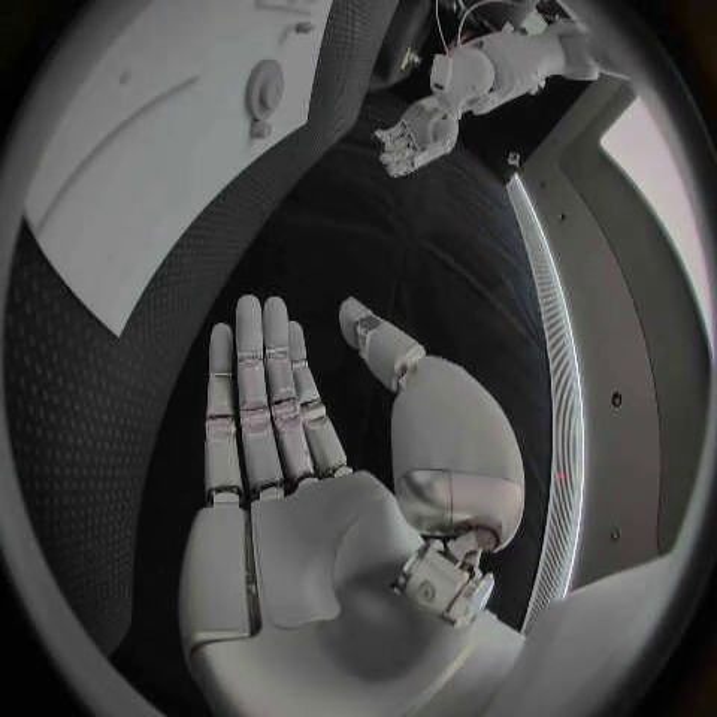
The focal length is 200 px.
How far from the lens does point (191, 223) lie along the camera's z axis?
0.150 m

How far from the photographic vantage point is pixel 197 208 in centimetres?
14.7

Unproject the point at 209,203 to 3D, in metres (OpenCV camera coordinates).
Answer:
(-0.159, -0.136, 0.163)

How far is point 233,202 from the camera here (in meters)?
0.206

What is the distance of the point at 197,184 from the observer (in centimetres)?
13.1

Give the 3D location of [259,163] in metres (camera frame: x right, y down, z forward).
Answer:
(-0.133, -0.220, 0.214)

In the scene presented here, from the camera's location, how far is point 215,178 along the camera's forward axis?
0.495 ft

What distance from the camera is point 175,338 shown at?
0.191 metres

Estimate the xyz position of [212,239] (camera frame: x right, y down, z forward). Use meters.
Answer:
(-0.177, -0.118, 0.198)

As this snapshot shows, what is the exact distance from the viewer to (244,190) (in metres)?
0.214

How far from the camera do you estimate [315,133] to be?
32.2 cm

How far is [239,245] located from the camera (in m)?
0.268
